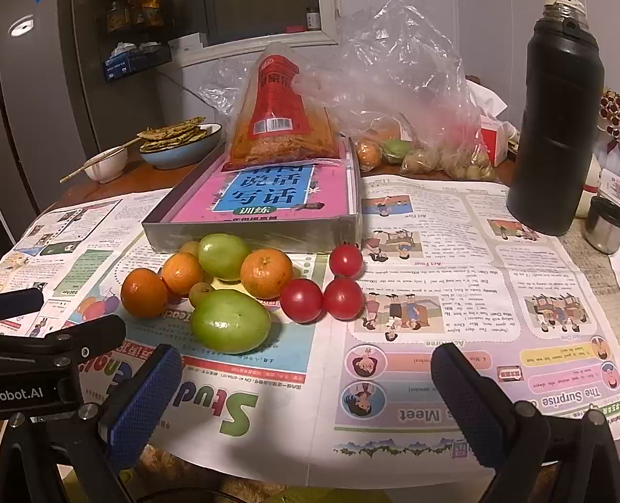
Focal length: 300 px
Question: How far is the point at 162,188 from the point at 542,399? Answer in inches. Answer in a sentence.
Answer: The real-world distance between the point at 162,188 and the point at 542,399 is approximately 22.1 in.

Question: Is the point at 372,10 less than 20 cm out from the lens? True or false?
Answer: False.

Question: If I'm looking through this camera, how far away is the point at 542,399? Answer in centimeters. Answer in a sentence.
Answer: The range from the camera to the point at 542,399 is 13.7 cm.

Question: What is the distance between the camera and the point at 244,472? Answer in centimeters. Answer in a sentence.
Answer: Looking through the camera, the point at 244,472 is about 12.9 cm away.

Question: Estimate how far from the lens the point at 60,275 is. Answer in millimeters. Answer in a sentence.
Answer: The z-distance from the camera to the point at 60,275 is 282 mm.

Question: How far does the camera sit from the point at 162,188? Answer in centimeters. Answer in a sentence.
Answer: From the lens, the point at 162,188 is about 45.8 cm away.

